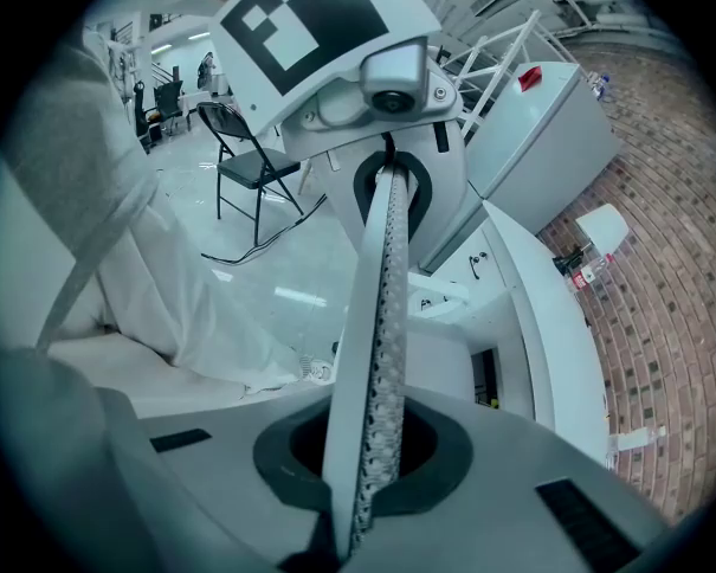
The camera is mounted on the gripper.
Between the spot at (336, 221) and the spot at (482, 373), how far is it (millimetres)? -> 1531mm
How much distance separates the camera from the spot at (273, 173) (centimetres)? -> 82.9cm
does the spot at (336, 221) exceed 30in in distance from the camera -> Yes
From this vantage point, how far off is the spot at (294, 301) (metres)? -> 0.932m
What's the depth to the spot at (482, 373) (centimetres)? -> 97.9cm
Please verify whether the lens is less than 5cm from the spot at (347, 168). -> No
